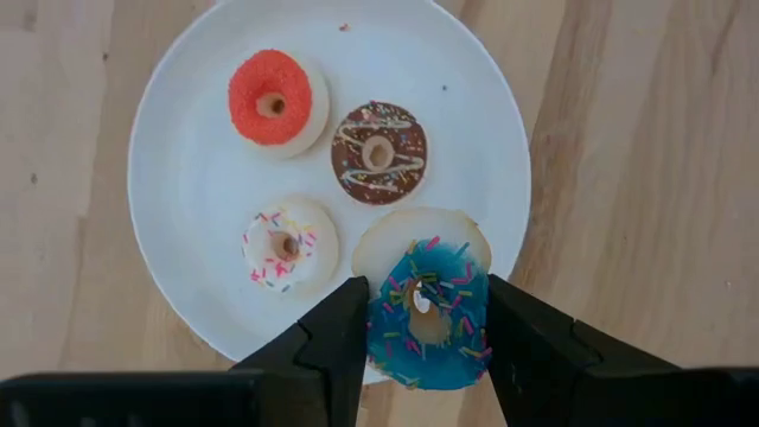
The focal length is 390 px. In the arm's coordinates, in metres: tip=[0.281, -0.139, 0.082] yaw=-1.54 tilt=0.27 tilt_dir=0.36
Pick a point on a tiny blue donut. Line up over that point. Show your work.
Tiny blue donut: pixel (427, 313)
Spot straight below the gripper: (418, 283)
Offset right in the image ~ 0.003 m
Offset up in the image ~ -0.004 m
Image right, in the arm's axes = (cos(yaw), sin(yaw)) = (cos(-1.54), sin(-1.54)) = (0.031, -1.000)
Image up, in the arm's axes = (-sin(yaw), cos(yaw)) = (1.000, 0.031)
Move = offset right * image right + offset up * image up = 0.003 * (0.031, -1.000) + (-0.004) * (1.000, 0.031) = (-0.004, -0.003) m
Target = tip + move = (0.281, -0.139) + (-0.004, -0.003) = (0.277, -0.142) m
Distance to move = sqrt((-0.004)**2 + (-0.003)**2) = 0.005 m
Already lined up (within 0.02 m)? 0.005 < 0.02, so yes
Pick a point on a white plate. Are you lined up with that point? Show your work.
White plate: pixel (191, 178)
Spot straight below the gripper: (418, 283)
Offset right in the image ~ -0.121 m
Offset up in the image ~ 0.031 m
Image right, in the arm's axes = (cos(yaw), sin(yaw)) = (cos(-1.54), sin(-1.54)) = (0.031, -1.000)
Image up, in the arm's axes = (-sin(yaw), cos(yaw)) = (1.000, 0.031)
Move = offset right * image right + offset up * image up = -0.121 * (0.031, -1.000) + 0.031 * (1.000, 0.031) = (0.027, 0.122) m
Target = tip + move = (0.281, -0.139) + (0.027, 0.122) = (0.308, -0.017) m
Distance to move = sqrt(0.027**2 + 0.122**2) = 0.125 m
Lined up (within 0.02 m)? 0.125 >= 0.02, so no
